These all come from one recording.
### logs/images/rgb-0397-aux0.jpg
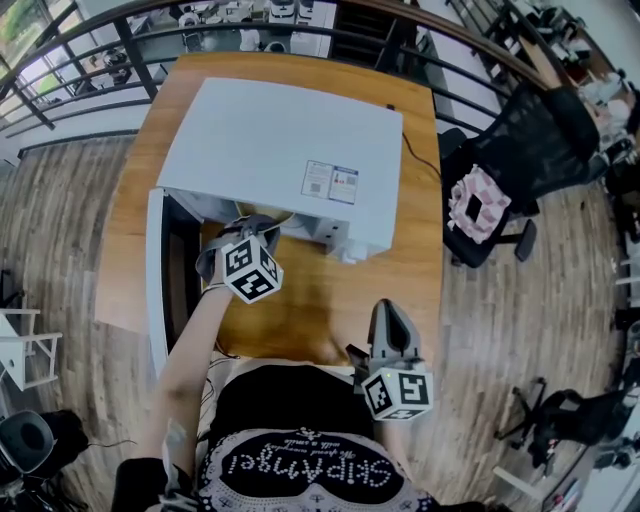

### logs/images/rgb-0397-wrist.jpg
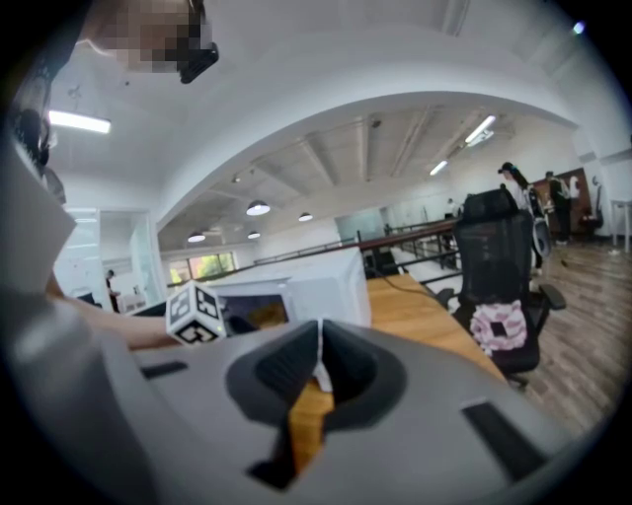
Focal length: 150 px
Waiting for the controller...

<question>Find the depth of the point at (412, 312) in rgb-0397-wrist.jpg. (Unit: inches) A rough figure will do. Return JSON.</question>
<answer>{"result_in": 17}</answer>
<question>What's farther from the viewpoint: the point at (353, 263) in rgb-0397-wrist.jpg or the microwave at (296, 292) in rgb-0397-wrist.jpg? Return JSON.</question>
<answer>{"result": "point at (353, 263) in rgb-0397-wrist.jpg"}</answer>
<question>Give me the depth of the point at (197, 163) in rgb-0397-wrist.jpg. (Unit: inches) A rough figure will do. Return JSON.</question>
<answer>{"result_in": 59}</answer>
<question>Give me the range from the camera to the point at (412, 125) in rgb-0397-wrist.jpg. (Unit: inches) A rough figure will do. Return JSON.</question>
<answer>{"result_in": 109}</answer>
